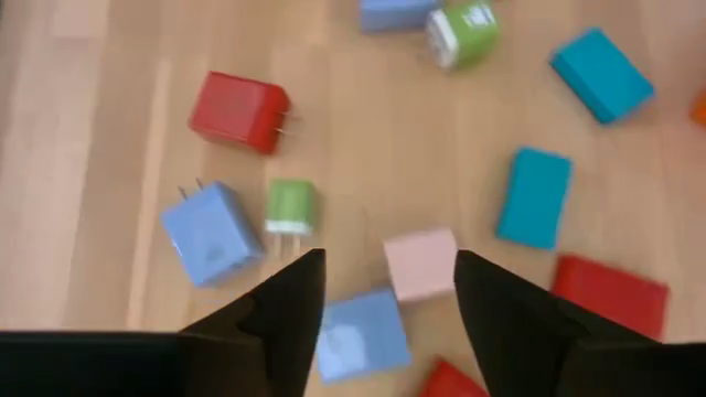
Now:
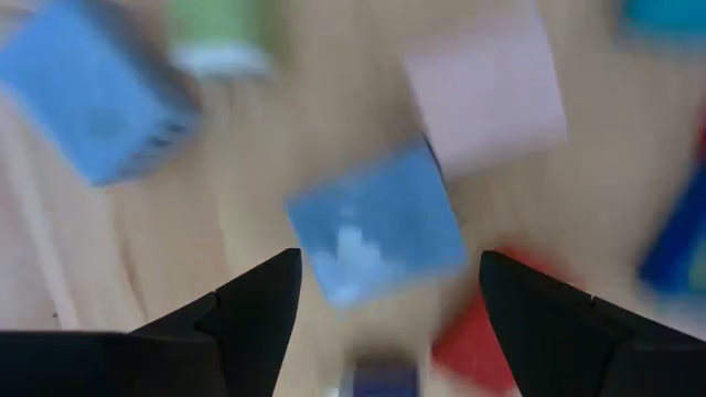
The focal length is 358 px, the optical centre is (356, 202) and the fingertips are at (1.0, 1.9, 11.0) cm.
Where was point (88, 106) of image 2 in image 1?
[208, 241]
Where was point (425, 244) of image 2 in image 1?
[385, 347]
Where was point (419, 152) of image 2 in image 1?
[386, 292]
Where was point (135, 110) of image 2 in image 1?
[233, 248]
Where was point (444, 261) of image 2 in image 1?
[395, 361]
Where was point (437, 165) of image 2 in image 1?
[395, 301]
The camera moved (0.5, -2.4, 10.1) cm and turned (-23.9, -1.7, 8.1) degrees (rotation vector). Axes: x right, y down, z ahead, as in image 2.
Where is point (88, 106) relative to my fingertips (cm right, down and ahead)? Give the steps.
Same point in image 1: (208, 241)
Lens distortion: small
Corrected for the turn = (208, 241) rotated by (23.9, 1.7, -8.1) degrees = (212, 110)
Parallax in x = 212 - 88 = 124 px
Pixels from centre = 212 - 356 = -144 px
Depth = (focal length × move right - pixels from centre × move ahead) / parallax = (358 × 0.5 - (-144) × 10.1) / 124 = (179 - (-1454.4)) / 124 = 1633.4 / 124 = 13.2 cm
Right of the camera = (x - centre x) × depth / focal length = (88 - 356) × 13.2 / 358 = -9.9 cm
Down from the camera = (y - centre y) × depth / focal length = (106 - 202) × 13.2 / 358 = -3.5 cm
From the fingertips = (right, down, depth) - fingertips = (-9.9, -3.5, 13.2) - (1.0, 1.9, 11.0) = (-10.9, -5.4, 2.2) cm
Between the fingers? no
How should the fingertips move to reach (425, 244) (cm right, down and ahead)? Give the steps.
Same point in image 1: (385, 347)
Lens distortion: small
Corrected for the turn = (385, 347) rotated by (23.9, 1.7, -8.1) degrees = (402, 185)
Parallax in y = 185 - 244 = -59 px
Pixels from centre = 185 - 202 = -17 px
Depth = (focal length × move down - pixels from centre × move ahead) / parallax = (358 × (-2.4) - (-17) × 10.1) / (-59) = (-859.2 - (-171.7)) / (-59) = -687.5 / (-59) = 11.7 cm
Right of the camera = (x - centre x) × depth / focal length = (425 - 356) × 11.7 / 358 = 2.3 cm
Down from the camera = (y - centre y) × depth / focal length = (244 - 202) × 11.7 / 358 = 1.4 cm
From the fingertips = (right, down, depth) - fingertips = (2.3, 1.4, 11.7) - (1.0, 1.9, 11.0) = (1.3, -0.5, 0.7) cm
Between the fingers? maybe
